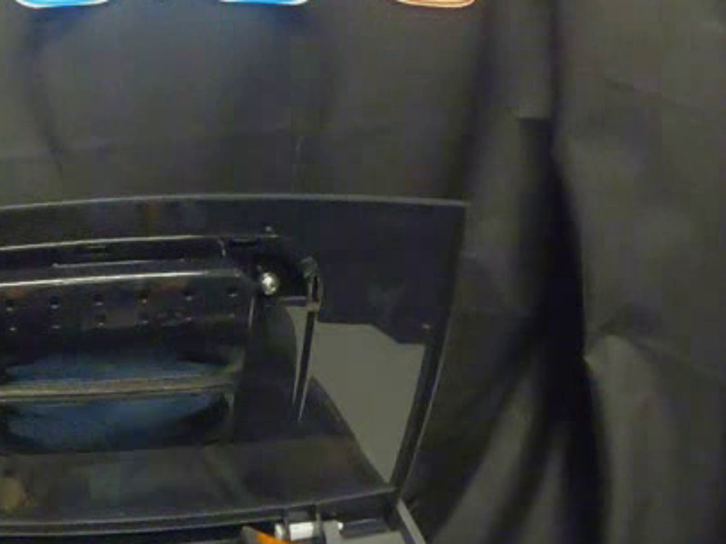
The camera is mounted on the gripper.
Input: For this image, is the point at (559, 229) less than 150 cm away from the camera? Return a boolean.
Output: True
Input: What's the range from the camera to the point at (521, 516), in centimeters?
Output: 94.0 cm.
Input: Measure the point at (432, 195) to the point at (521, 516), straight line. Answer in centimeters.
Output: 63.6 cm.
